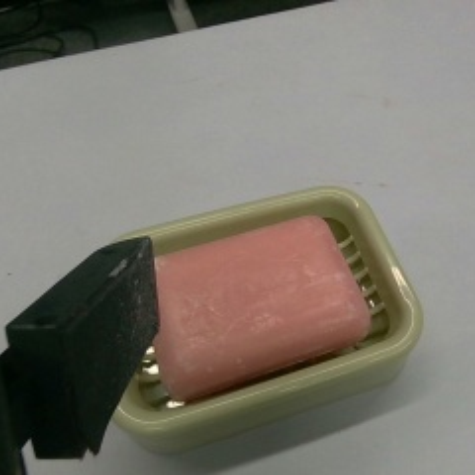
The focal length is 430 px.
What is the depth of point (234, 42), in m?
0.310
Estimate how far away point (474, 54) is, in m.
0.309
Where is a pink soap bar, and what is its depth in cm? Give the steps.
Position in the image: (262, 305)
Edges: (232, 238), (272, 371)
Size in pixels = √((272 - 232)² + (371 - 238)²) = 139 px
Physical size ≈ 5.1 cm
Distance from the camera = focal length · physical size / size in pixels = 430 · 5.1 / 139 = 15.8 cm
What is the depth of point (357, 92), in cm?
28.4
